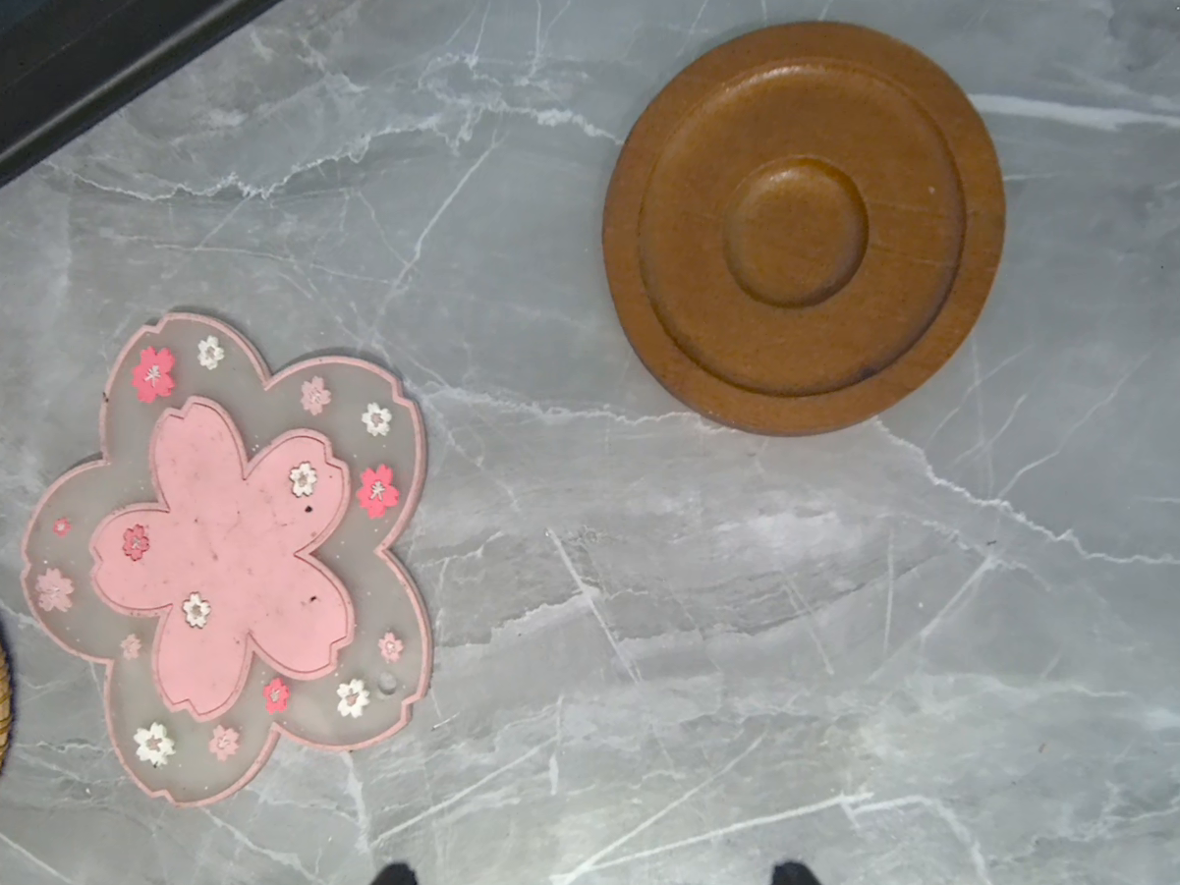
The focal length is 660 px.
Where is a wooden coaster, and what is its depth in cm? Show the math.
Position in the image: (803, 225)
Edge pixels: (688, 68), (917, 386)
Span in the image = √((917 − 688)² + (386 − 68)²) = 392 px
Real span ≈ 10.9 cm
Depth = focal length × real span / span in the image = 660 × 10.9 / 392 = 18.4 cm
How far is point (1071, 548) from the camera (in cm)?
18.5
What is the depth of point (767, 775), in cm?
19.6
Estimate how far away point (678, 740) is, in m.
0.200
